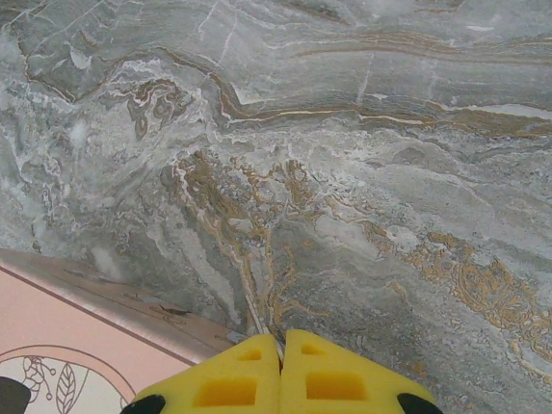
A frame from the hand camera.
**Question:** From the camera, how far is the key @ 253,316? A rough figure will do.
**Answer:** The key @ 253,316 appears at a camera distance of 0.21m.

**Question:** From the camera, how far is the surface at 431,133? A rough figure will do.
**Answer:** The surface at 431,133 appears at a camera distance of 0.21m.

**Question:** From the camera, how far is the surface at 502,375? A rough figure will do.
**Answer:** The surface at 502,375 appears at a camera distance of 0.17m.

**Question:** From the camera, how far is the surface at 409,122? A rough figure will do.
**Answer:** The surface at 409,122 appears at a camera distance of 0.22m.

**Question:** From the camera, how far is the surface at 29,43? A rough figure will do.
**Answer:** The surface at 29,43 appears at a camera distance of 0.34m.

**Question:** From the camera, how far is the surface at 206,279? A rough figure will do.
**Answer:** The surface at 206,279 appears at a camera distance of 0.23m.

